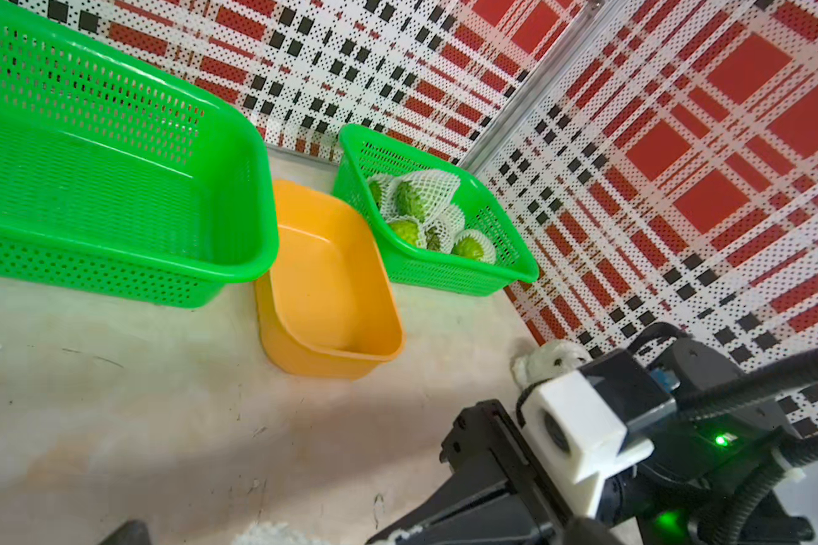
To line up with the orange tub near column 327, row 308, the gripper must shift left.
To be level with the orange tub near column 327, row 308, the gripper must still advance 41.4 centimeters.
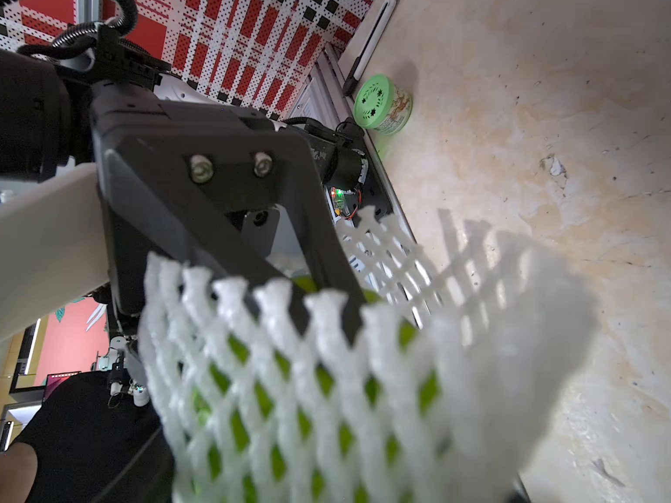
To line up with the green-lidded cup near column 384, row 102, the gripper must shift right.
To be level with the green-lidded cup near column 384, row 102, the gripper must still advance 36.1 centimeters.
